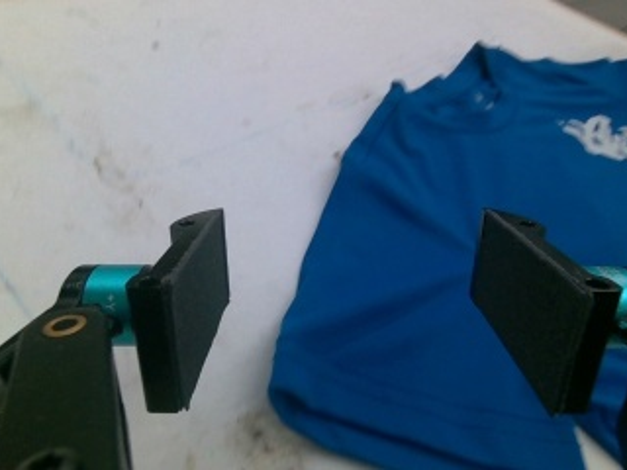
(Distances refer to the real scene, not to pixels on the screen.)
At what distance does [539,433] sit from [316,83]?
0.246 meters

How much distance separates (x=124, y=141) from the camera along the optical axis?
0.225 metres

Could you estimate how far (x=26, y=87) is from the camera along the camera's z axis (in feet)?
0.784

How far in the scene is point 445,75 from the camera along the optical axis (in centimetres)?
35.0

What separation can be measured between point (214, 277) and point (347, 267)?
104 mm

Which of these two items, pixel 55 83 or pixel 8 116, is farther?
pixel 55 83

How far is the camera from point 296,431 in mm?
146

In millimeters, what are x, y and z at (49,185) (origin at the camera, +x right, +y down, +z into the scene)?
(-122, -23, 196)

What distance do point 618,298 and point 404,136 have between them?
0.693 feet

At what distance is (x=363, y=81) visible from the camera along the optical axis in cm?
31.7

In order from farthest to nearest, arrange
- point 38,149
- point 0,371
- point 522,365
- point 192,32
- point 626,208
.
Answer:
point 192,32 → point 626,208 → point 38,149 → point 522,365 → point 0,371

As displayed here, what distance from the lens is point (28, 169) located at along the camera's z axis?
0.200 metres

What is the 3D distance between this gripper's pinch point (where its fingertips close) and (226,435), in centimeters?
8.2

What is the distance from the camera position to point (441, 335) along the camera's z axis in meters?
0.180

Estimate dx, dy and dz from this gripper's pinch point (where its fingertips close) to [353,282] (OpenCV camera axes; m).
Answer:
(0.007, 0.019, 0.073)

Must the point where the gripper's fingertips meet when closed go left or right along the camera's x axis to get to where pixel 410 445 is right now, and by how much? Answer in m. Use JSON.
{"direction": "right", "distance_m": 0.024}

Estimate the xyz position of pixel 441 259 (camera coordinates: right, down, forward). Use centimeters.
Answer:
(6.2, 1.2, 20.5)

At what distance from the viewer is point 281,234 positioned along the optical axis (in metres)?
0.204

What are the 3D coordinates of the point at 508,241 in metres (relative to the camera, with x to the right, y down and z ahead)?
(0.043, 0.001, 0.093)

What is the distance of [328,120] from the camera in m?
0.274

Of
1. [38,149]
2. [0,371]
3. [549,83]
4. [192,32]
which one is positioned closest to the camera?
[0,371]

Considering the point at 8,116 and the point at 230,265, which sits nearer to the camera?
the point at 230,265

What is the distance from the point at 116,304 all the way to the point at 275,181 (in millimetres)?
157

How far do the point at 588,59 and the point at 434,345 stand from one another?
0.426 metres

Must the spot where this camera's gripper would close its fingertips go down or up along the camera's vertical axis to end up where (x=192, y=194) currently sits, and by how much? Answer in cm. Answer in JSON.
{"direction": "up", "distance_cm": 2.2}
